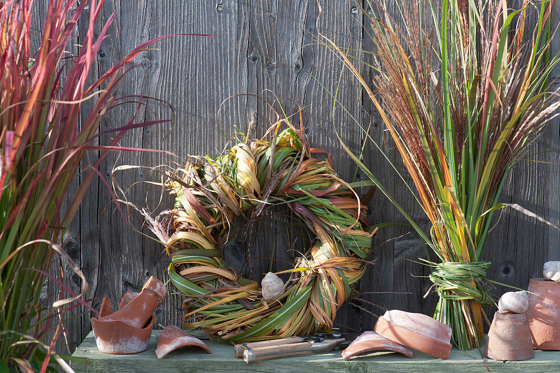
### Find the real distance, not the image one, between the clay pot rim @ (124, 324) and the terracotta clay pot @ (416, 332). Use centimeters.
41.4cm.

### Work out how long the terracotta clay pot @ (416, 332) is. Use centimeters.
11.0cm.

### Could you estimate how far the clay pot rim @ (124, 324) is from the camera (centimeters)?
86.4cm.

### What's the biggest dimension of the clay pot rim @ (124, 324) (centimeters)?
8.8cm.

